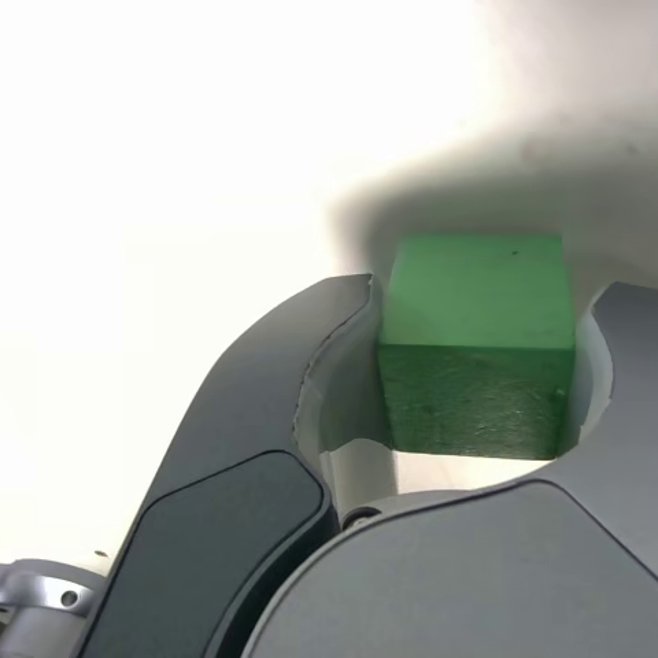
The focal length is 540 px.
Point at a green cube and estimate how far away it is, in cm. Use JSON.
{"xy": [476, 350], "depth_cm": 10.3}
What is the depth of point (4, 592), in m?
0.391
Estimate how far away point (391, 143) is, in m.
0.128
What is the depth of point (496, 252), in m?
0.125
